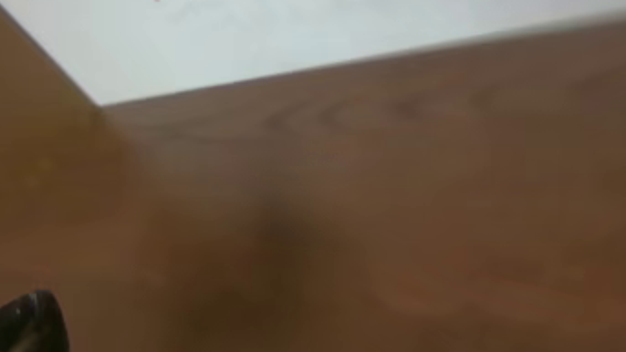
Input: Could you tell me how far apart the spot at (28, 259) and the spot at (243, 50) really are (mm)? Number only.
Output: 431
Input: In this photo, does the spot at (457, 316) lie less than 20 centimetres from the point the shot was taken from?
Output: no
